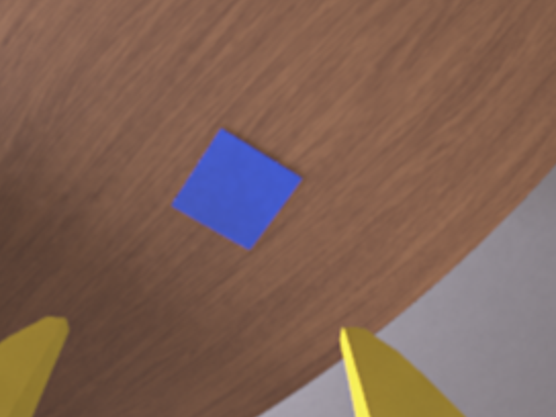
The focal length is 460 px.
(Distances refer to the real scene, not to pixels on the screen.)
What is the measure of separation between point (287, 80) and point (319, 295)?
0.594 feet

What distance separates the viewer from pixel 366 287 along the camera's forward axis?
1.275 feet

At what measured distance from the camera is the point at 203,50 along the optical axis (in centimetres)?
29.7

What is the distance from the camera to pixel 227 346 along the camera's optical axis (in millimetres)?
401

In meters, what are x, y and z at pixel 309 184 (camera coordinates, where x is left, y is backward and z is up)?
(-0.024, -0.345, 0.017)

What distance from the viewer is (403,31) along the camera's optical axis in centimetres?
30.5

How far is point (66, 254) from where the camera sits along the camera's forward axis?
1.149ft

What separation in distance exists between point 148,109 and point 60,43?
0.08m

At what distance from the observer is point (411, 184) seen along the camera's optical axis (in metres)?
0.35

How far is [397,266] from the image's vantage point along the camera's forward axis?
0.38m

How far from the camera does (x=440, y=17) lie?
30.3 cm

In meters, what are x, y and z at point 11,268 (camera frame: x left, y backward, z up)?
(0.228, -0.352, -0.059)
